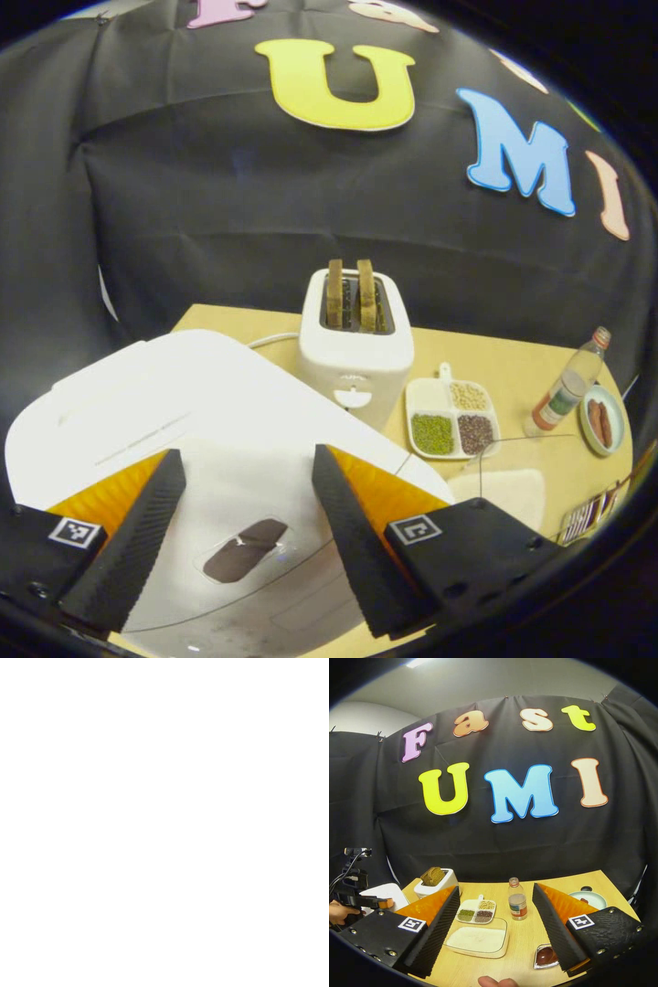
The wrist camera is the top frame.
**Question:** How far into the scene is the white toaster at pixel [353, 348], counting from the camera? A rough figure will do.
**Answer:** 33 centimetres

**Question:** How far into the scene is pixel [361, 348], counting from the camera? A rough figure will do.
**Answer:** 33 centimetres

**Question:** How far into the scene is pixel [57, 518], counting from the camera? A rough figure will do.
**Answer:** 4 centimetres

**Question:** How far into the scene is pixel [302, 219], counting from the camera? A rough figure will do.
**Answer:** 59 centimetres

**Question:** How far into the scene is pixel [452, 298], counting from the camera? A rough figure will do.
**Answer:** 69 centimetres

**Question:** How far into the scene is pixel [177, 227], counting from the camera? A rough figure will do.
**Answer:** 59 centimetres

